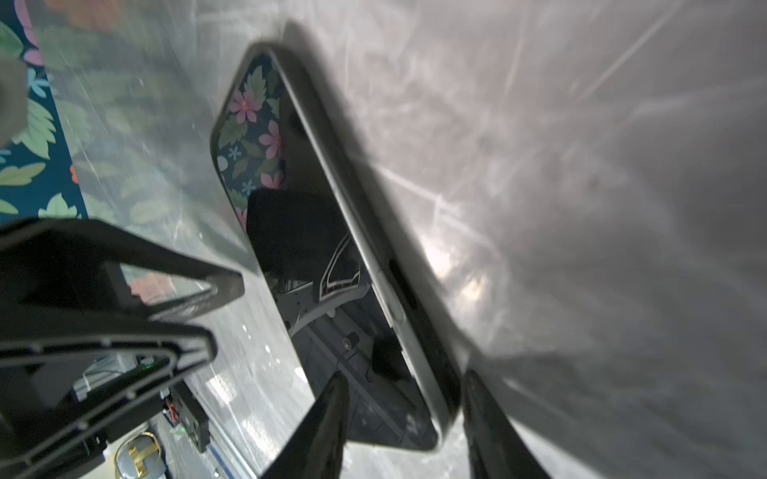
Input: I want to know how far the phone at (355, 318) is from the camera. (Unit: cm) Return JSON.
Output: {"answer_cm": 10.6}
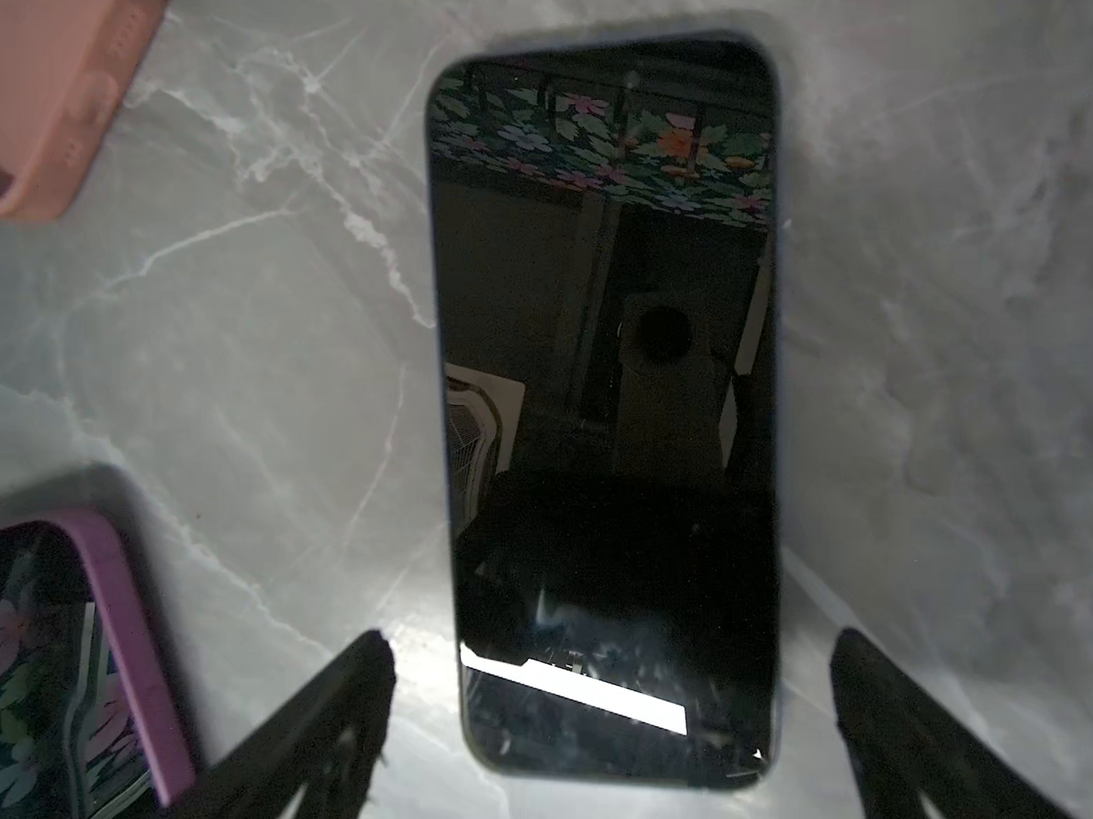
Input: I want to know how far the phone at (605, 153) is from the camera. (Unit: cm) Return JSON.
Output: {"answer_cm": 10.7}
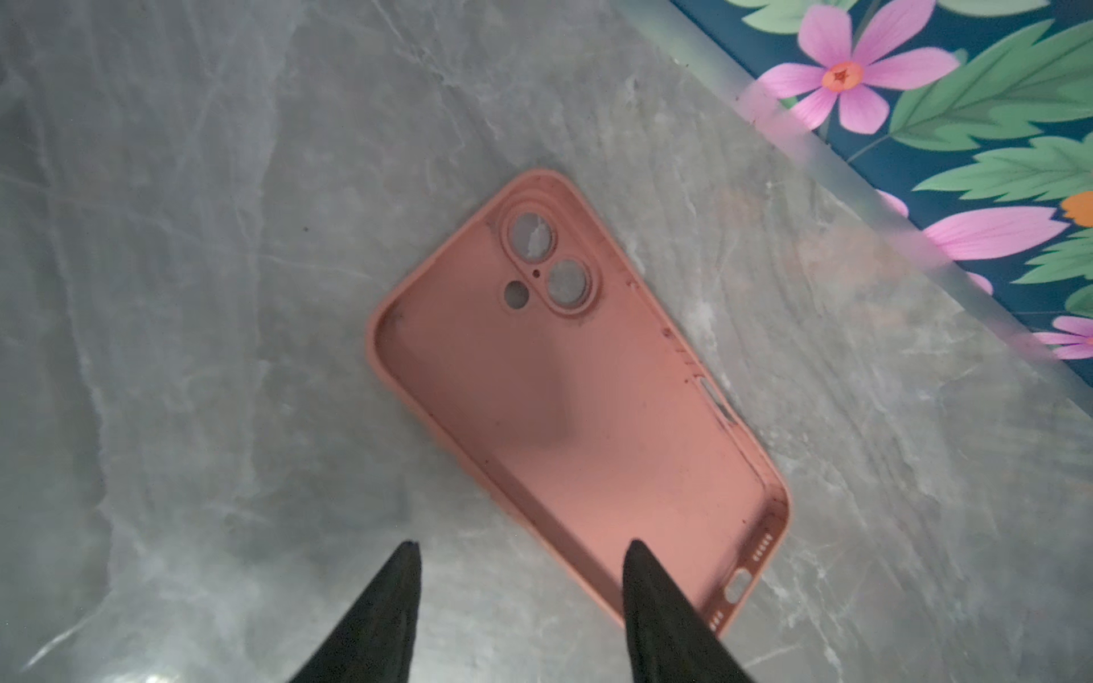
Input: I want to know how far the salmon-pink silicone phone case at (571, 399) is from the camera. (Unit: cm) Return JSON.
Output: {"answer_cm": 12.1}
